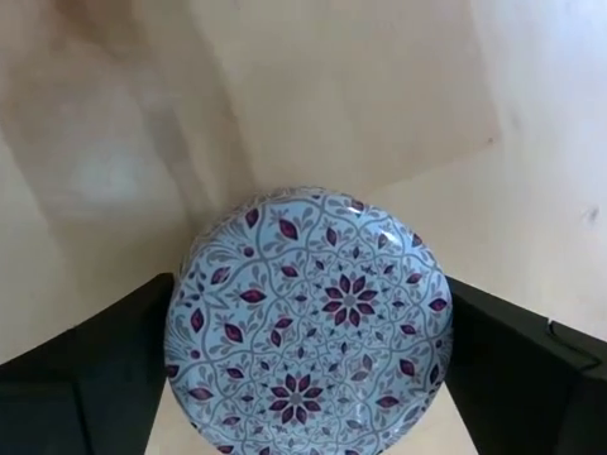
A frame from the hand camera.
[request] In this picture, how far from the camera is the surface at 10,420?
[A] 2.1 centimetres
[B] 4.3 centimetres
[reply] B
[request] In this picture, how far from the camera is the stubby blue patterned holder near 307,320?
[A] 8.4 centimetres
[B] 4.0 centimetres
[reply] A
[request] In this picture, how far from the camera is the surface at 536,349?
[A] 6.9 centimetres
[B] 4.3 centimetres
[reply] A
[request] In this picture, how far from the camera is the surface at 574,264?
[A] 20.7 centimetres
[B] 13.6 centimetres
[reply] B
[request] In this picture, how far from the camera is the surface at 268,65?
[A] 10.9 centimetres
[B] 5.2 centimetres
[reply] A
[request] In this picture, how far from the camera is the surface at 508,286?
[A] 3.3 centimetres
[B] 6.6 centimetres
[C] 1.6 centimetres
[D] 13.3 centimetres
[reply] D
